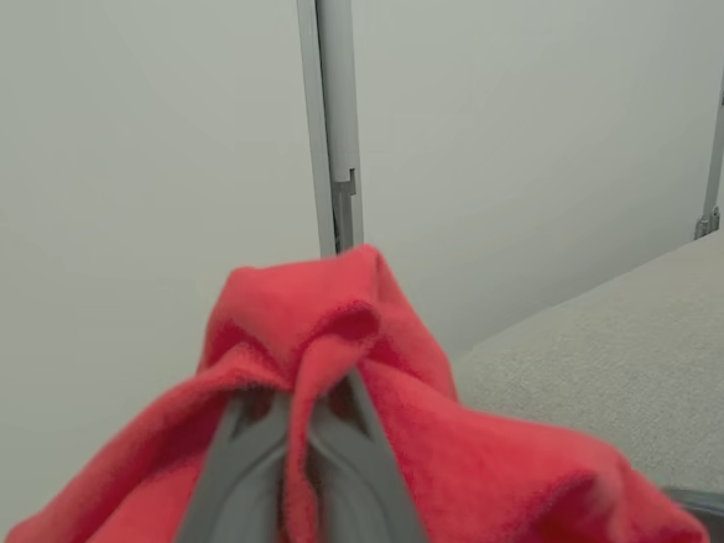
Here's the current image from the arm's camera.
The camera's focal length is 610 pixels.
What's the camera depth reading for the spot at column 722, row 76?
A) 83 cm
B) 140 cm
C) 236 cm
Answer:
B
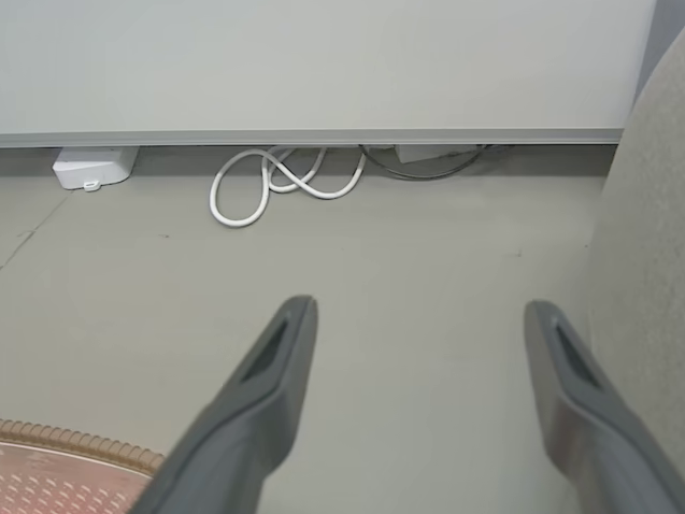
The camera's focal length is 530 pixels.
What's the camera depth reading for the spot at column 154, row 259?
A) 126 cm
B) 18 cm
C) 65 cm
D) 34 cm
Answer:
C
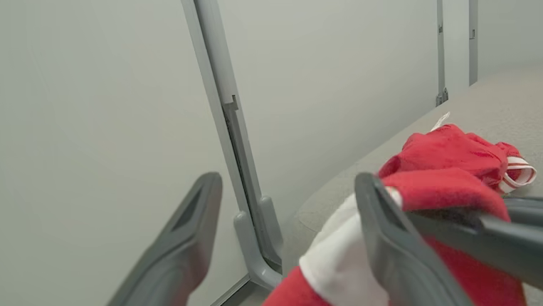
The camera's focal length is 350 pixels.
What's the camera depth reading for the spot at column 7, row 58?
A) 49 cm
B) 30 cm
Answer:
A
